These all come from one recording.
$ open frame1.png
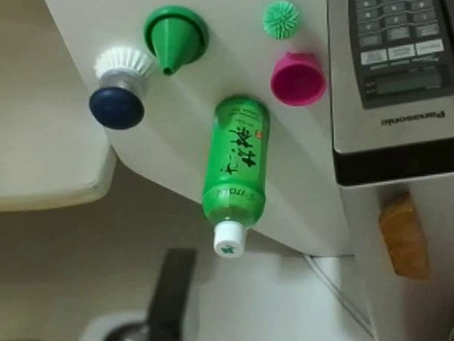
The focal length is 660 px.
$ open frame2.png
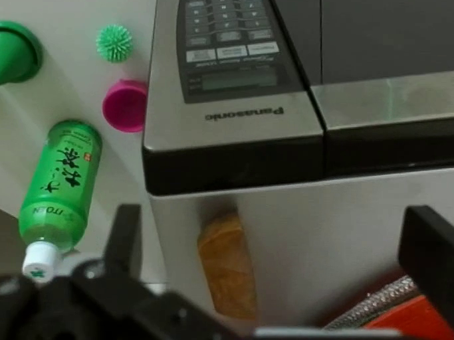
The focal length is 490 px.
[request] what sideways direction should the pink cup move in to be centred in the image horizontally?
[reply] right
